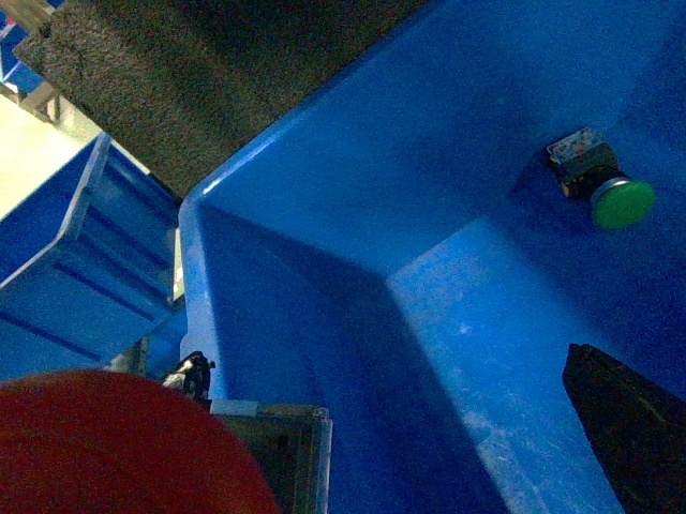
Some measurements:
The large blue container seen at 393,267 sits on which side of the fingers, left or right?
Pretty sure it's right.
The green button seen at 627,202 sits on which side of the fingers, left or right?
Pretty sure it's right.
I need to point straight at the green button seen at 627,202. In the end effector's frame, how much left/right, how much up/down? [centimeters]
It's 16.4 cm right and 3.4 cm down.
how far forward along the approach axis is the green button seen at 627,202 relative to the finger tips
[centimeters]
Something like 17.6 cm.
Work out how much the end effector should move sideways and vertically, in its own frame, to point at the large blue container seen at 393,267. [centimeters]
You'd move 2.7 cm right and 11.5 cm down.
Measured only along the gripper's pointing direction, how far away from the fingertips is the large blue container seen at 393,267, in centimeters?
Estimated 23.4 cm.
